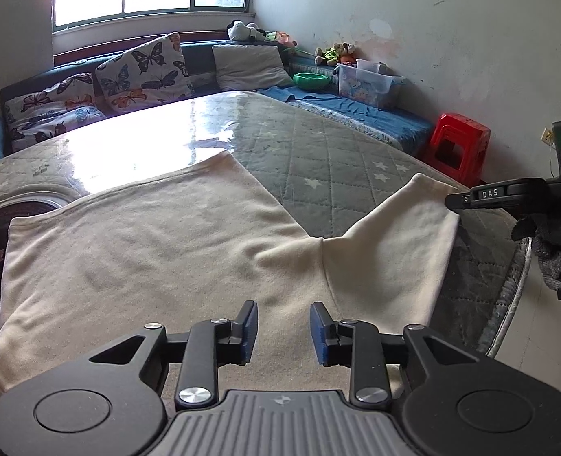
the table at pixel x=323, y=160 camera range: 41.4 cm
